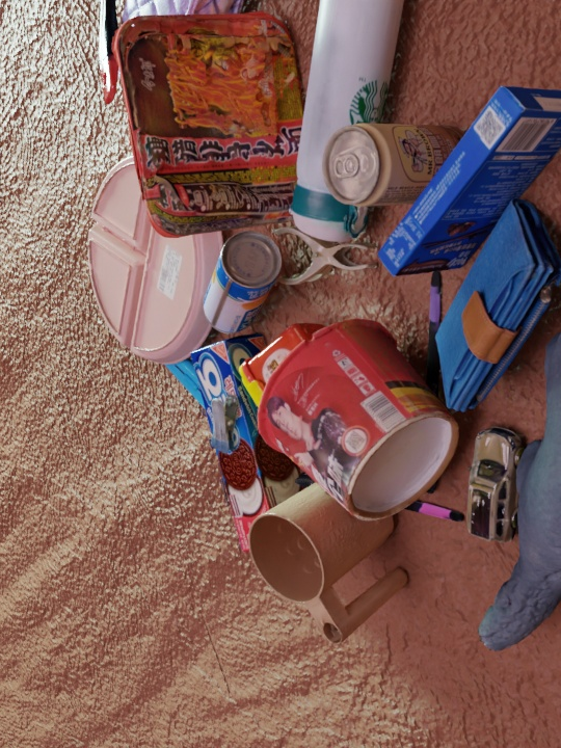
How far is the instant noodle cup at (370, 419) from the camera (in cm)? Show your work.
Opposite edges: (297, 345), (416, 499)
Physical size: about 15.5 cm
Size in the image = sqrt((416 - 297)^2 + (499 - 345)^2) = 195 px
Focal length: about 950 px
Depth = focal length * physical size / size in the image = 950 * 15.5 / 195 = 75.5 cm
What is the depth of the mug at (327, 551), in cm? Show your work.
Opposite edges: (282, 501), (379, 609)
Physical size: about 12.5 cm
Size in the image = sqrt((379 - 282)^2 + (609 - 501)^2) = 145 px
Depth = focal length * physical size / size in the image = 950 * 12.5 / 145 = 81.9 cm
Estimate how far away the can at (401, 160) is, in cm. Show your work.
Opposite edges: (323, 156), (449, 156)
Physical size: about 9.3 cm
Size in the image = 449 - 323 = 126 px
Depth = focal length * physical size / size in the image = 950 * 9.3 / 126 = 70.1 cm
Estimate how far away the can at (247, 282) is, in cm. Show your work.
Opposite edges: (261, 232), (225, 334)
Physical size: about 9.8 cm
Size in the image = sqrt((261 - 225)^2 + (334 - 232)^2) = 108 px
Depth = focal length * physical size / size in the image = 950 * 9.8 / 108 = 86.2 cm
